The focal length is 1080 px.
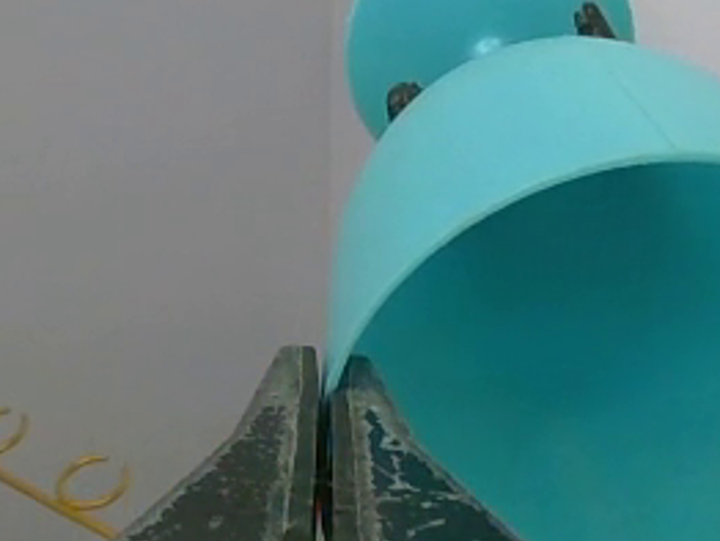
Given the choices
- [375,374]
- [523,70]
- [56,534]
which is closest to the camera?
[375,374]

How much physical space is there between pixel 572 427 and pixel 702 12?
2.298 feet

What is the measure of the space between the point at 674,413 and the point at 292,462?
0.101m

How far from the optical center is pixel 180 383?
3.178 feet

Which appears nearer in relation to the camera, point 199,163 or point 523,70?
point 523,70

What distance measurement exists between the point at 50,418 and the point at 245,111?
30.9 centimetres

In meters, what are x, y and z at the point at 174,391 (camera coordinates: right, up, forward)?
(-0.166, -0.108, 0.965)

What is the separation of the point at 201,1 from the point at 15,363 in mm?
322

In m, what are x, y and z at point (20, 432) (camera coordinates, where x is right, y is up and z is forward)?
(-0.261, -0.124, 0.825)

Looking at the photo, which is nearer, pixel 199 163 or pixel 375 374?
pixel 375 374

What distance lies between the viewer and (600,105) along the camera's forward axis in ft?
0.455

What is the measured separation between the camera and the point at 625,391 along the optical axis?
0.629 ft

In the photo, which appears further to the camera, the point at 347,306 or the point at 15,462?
the point at 15,462

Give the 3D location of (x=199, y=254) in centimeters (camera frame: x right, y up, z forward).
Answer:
(-14.1, 1.5, 94.3)

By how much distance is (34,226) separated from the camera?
0.783m

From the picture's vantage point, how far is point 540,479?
0.617ft

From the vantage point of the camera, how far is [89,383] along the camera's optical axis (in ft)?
2.873

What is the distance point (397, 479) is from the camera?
0.098m

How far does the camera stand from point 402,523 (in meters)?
0.088

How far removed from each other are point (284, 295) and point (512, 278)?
34.09 inches

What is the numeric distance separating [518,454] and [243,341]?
0.849 meters

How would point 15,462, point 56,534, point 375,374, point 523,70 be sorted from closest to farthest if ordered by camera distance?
point 375,374 < point 523,70 < point 15,462 < point 56,534

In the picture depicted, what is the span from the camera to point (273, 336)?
1063 millimetres
